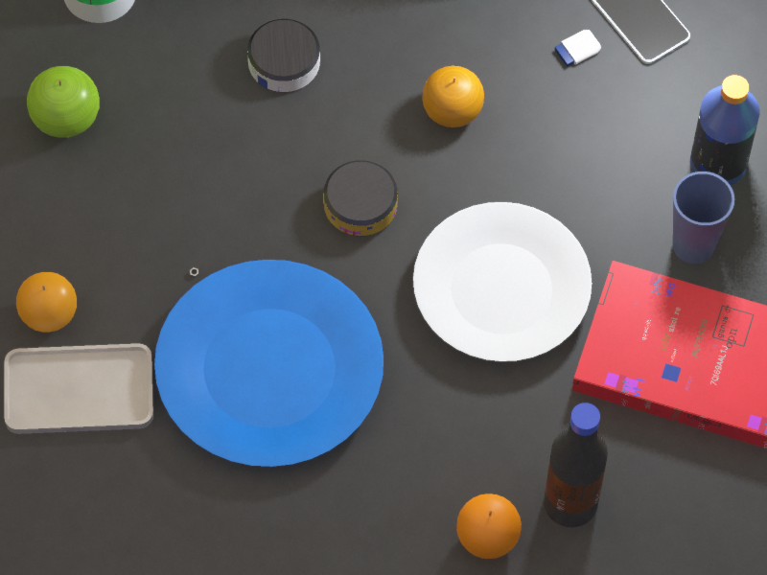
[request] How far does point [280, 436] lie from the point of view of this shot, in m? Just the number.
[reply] 3.42
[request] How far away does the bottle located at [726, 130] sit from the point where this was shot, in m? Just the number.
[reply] 3.47
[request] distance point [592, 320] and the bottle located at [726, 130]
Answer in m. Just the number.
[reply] 0.26
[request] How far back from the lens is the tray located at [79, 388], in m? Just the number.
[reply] 3.45
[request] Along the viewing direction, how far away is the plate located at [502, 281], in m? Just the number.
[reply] 3.52
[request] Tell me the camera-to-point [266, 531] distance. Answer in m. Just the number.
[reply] 3.38
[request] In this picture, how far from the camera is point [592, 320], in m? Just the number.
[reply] 3.46
